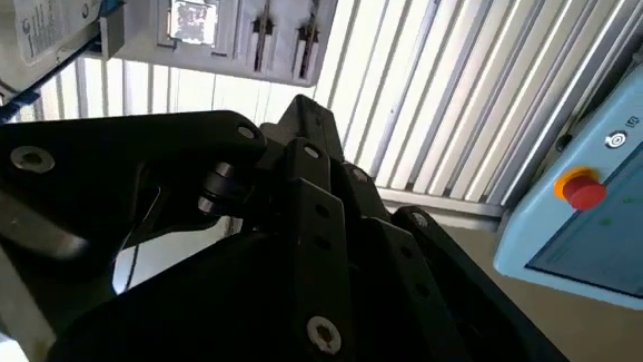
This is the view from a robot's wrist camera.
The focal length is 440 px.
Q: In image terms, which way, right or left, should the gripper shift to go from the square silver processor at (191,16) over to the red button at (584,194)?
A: right
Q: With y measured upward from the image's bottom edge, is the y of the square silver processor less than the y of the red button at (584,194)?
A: no
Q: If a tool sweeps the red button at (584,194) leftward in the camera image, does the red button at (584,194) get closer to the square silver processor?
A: yes
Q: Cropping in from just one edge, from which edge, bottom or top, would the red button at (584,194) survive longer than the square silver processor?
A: top
